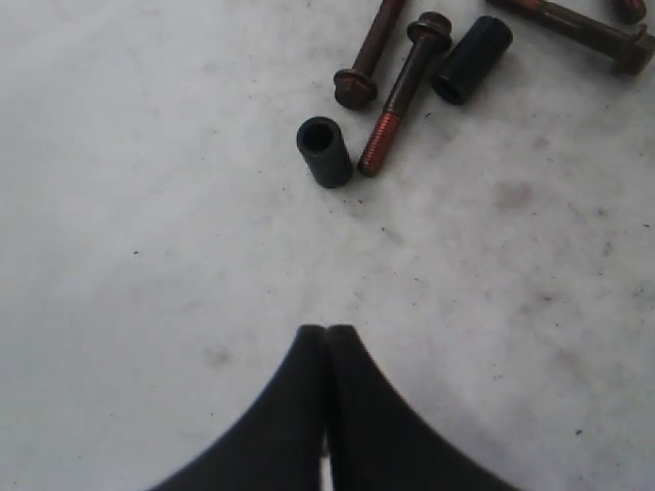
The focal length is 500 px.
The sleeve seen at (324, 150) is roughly seventeen millimetres across.
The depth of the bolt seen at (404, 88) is two hundred sixteen millimetres.
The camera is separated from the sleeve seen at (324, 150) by one hundred eighty-nine millimetres.
